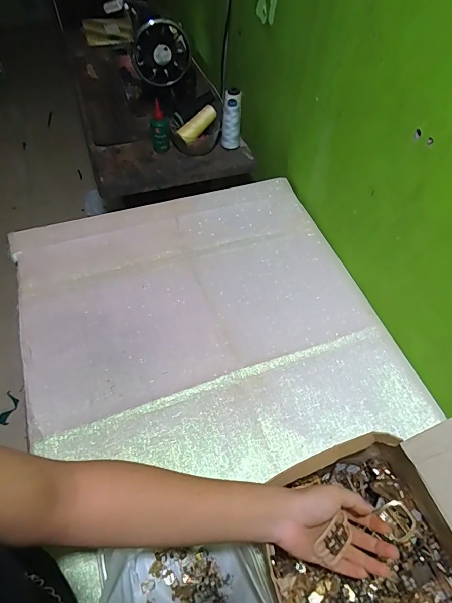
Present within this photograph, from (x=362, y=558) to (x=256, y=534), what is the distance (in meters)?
0.131

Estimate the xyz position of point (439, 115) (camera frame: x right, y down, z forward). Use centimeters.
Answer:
(26.8, -23.3, 46.6)

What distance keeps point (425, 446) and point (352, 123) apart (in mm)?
525

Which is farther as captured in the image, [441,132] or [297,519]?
[441,132]

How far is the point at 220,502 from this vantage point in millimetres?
362

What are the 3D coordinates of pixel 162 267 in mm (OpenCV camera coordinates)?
(-126, -68, 738)

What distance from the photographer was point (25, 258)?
2.392ft

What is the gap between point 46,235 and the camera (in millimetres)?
754

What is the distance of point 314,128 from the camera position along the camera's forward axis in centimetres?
76.6

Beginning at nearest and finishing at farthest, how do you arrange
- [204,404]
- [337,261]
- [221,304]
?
[204,404] < [221,304] < [337,261]

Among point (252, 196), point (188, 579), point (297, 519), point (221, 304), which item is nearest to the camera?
point (297, 519)

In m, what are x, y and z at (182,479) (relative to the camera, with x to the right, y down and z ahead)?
(-0.044, 0.177, 0.370)

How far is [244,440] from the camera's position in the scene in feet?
1.801

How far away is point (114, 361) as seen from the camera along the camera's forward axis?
0.617 meters

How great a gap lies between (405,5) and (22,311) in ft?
2.446

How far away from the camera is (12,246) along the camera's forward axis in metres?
0.733

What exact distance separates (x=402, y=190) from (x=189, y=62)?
673 millimetres

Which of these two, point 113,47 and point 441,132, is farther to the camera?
point 113,47

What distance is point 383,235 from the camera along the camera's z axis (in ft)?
1.980

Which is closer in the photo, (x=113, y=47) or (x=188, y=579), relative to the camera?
(x=188, y=579)

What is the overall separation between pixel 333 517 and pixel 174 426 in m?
0.253

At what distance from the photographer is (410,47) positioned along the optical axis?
503mm

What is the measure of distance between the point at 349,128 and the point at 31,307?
0.652 meters
